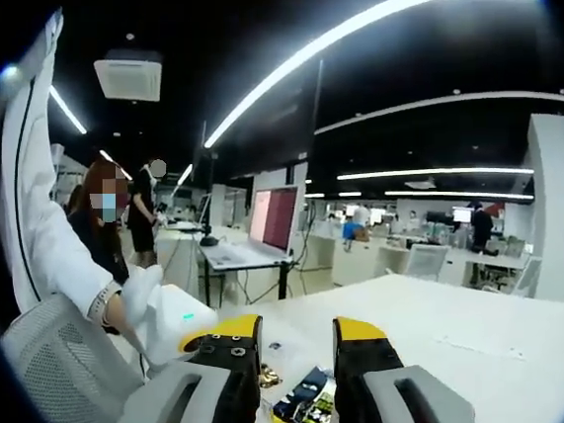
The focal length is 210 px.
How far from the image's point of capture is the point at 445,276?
1.569 metres

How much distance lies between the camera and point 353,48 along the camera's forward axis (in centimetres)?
158.7

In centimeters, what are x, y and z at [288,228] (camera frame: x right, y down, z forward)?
(2.3, 5.6, 67.9)

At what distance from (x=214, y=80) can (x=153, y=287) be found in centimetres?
282.0

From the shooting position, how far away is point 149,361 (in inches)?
4.27

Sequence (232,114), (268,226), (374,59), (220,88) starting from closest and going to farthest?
(268,226), (374,59), (220,88), (232,114)

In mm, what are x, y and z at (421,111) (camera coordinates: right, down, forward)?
(2007, -1527, 2323)

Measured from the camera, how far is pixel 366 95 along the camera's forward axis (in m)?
2.325

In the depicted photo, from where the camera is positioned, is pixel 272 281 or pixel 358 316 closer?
pixel 358 316

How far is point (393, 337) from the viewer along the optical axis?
0.382 m

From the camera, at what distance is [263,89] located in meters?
2.120

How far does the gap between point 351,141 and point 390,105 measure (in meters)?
1.488

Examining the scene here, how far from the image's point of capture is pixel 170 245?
1636mm

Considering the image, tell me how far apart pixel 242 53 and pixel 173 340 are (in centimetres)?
247.8

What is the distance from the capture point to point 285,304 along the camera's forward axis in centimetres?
60.0

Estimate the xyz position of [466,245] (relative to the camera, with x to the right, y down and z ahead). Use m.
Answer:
(3.102, 0.540, 2.472)

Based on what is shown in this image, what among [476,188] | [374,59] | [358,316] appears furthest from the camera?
[476,188]

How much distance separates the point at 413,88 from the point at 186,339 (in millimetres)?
2935

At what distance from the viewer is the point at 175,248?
165.4cm

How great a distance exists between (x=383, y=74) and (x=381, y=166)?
2.869m

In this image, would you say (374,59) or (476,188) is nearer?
(374,59)

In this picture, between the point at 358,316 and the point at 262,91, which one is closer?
the point at 358,316

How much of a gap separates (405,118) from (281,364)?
3.504 m
